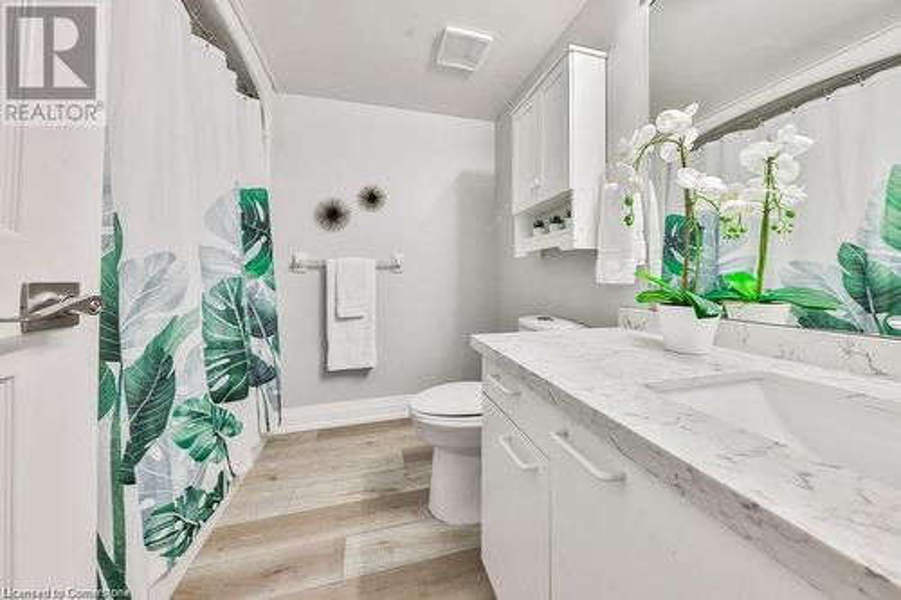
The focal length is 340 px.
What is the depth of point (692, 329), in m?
0.821
